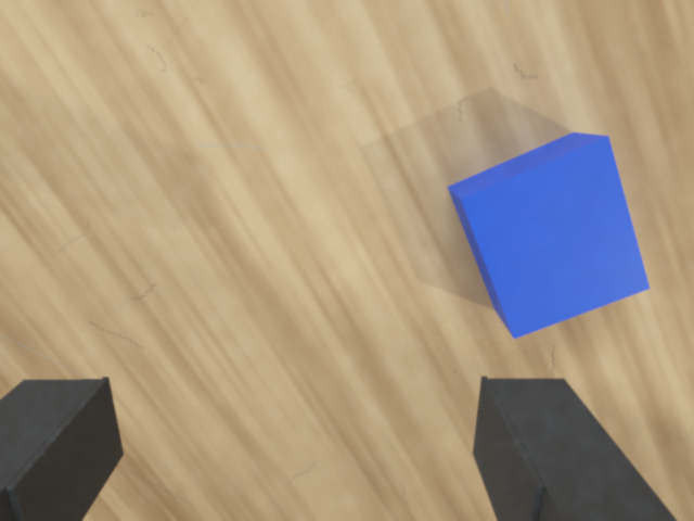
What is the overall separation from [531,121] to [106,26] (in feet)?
0.382

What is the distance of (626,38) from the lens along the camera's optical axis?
0.118 metres

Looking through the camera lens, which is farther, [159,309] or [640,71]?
[159,309]

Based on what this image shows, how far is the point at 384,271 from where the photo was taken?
0.140 m

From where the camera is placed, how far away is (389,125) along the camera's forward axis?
127 mm

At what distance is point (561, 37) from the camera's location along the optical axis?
0.118m

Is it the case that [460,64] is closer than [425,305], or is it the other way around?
[460,64]

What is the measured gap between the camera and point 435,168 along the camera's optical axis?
0.130 meters

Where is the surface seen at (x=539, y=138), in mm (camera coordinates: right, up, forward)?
(53, 34, 126)

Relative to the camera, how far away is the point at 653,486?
16.3 cm

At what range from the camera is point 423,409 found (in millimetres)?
155

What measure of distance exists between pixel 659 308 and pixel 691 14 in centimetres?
8.2

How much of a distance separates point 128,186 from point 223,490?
4.45 inches

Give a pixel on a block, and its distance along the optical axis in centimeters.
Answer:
(552, 232), 11.6 centimeters

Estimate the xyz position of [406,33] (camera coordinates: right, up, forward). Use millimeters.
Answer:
(15, 59, 119)

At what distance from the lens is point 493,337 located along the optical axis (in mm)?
146

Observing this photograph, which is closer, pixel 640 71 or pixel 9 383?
pixel 640 71

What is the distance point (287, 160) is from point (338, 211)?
21 millimetres
